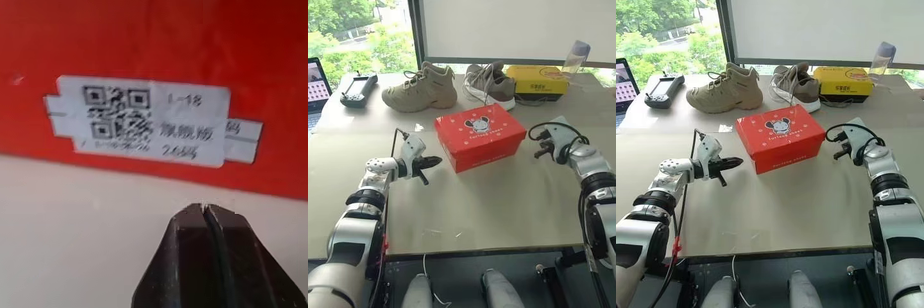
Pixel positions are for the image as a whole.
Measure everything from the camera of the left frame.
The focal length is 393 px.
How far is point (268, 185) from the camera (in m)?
0.134
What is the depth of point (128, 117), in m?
0.125
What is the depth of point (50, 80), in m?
0.121
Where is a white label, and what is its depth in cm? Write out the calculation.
Pixel: (152, 124)
Endpoints: (48, 110), (260, 131)
Size in pixels = sqrt((260 - 48)^2 + (131 - 110)^2) = 213 px
Physical size ≈ 7.0 cm
Depth = focal length * physical size / size in pixels = 393 * 7.0 / 213 = 12.9 cm
